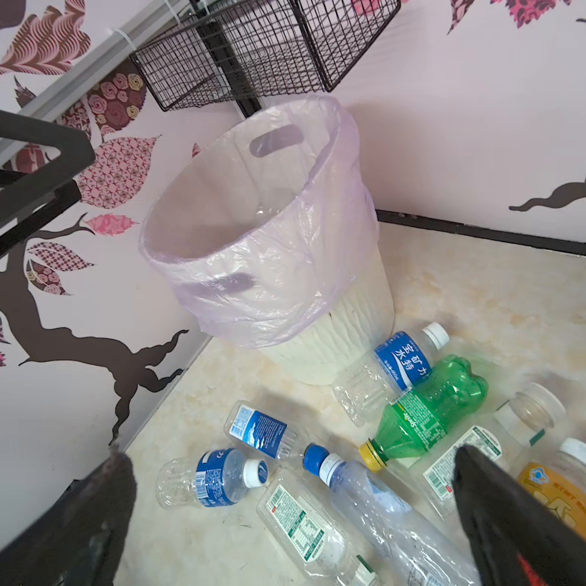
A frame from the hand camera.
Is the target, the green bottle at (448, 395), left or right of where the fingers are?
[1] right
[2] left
1
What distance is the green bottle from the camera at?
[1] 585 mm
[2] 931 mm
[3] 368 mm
3
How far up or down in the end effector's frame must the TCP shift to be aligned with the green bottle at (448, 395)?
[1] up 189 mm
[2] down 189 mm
2
